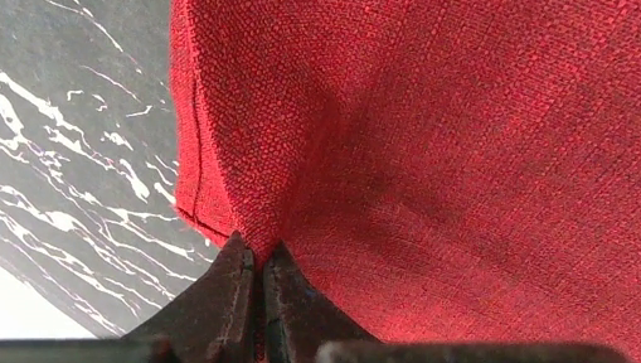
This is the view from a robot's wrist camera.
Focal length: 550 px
Is the camera more than 10 cm away from the surface at x=226, y=334? Answer yes or no.
No
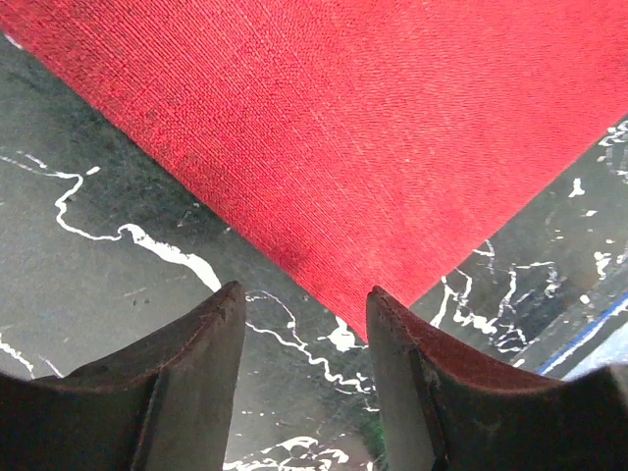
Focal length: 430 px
Is the camera more than 25 cm away from the surface at x=457, y=31? Answer yes or no.
No
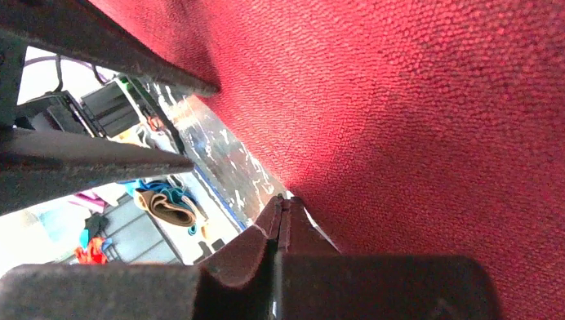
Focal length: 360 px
Is the camera more than 20 cm away from the surface at x=119, y=69? Answer yes or no.
No
